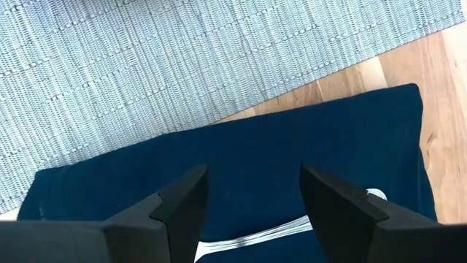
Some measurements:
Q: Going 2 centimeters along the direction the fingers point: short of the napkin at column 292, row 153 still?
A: yes
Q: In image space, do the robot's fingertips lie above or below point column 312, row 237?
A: The robot's fingertips appear above point column 312, row 237 in the 2D image.
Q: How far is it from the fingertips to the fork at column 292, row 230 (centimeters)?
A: I estimate 6.5 centimeters.
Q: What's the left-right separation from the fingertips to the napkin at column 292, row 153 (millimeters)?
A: Around 26 millimeters right.
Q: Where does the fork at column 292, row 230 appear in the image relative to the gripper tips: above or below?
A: The fork at column 292, row 230 appears below the gripper tips in the image.
